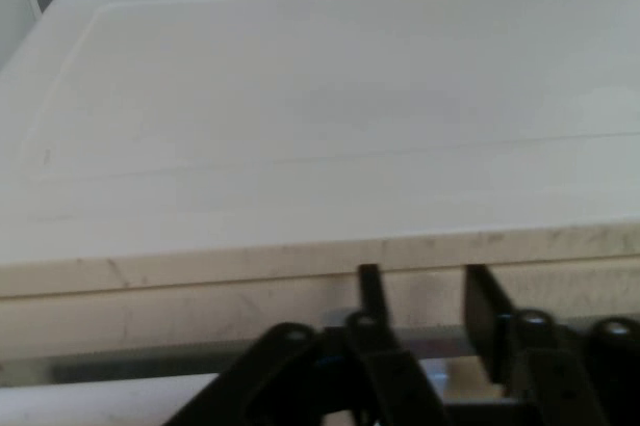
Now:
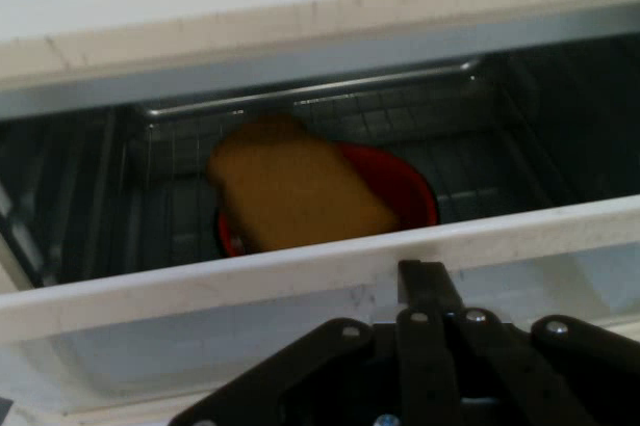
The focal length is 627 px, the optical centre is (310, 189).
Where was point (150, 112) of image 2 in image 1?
hidden
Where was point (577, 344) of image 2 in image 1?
on the gripper
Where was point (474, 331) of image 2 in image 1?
on the gripper
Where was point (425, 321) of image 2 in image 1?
on the gripper
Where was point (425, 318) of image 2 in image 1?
on the gripper
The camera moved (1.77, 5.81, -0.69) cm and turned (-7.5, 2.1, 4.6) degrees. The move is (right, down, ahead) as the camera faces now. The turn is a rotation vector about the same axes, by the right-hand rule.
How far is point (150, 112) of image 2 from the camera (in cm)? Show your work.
Match in image 1: hidden, so can't triangulate
Estimated depth ≈ 59.6 cm
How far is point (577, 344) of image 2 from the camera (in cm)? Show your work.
Match in image 1: it moves with the camera, so can't triangulate
Estimated depth ≈ 12.9 cm
